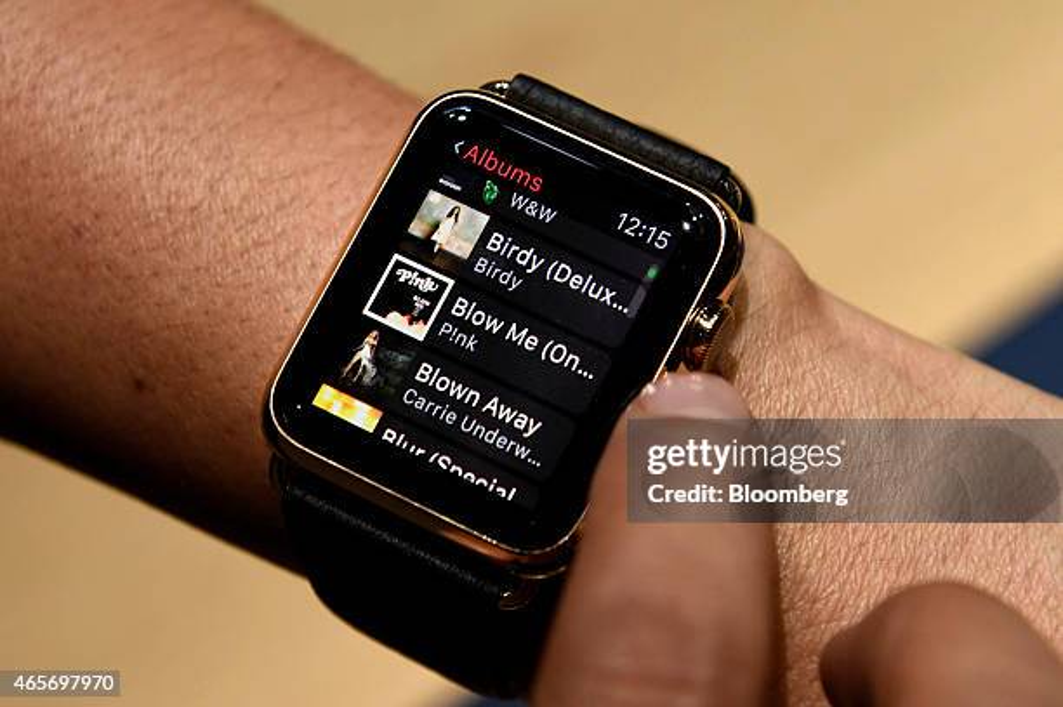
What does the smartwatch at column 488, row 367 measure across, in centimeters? My estimate is 3.3 centimeters.
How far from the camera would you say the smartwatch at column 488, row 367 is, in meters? Roughly 0.210 meters.
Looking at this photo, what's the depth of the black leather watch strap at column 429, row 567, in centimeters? The camera is 21.1 centimeters from the black leather watch strap at column 429, row 567.
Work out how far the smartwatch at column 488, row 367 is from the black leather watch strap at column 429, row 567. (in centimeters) It comes to 2.1 centimeters.
